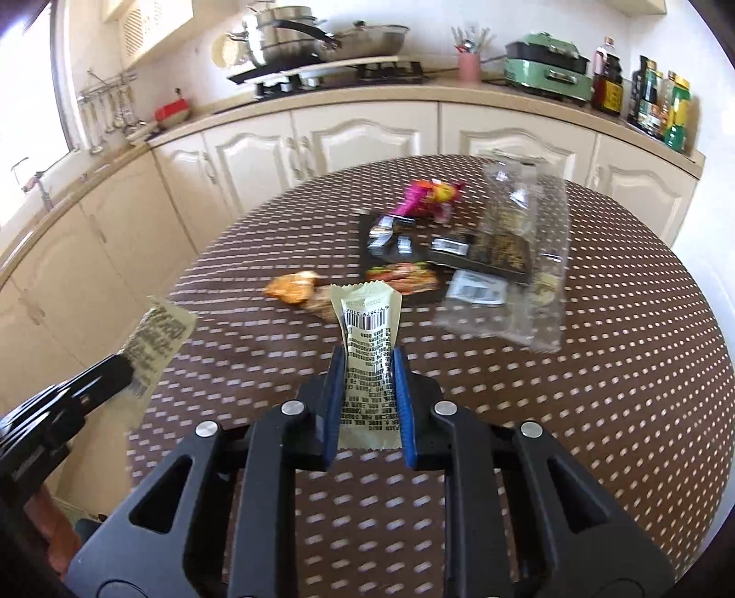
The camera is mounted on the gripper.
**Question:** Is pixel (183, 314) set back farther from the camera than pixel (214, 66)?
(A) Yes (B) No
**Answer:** B

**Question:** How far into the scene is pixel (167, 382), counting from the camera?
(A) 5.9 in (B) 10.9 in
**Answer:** A

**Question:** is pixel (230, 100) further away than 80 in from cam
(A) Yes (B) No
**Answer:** B

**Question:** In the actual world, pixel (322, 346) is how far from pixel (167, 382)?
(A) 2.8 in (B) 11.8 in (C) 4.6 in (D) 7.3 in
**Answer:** C

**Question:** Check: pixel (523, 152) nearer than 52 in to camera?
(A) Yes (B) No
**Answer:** A

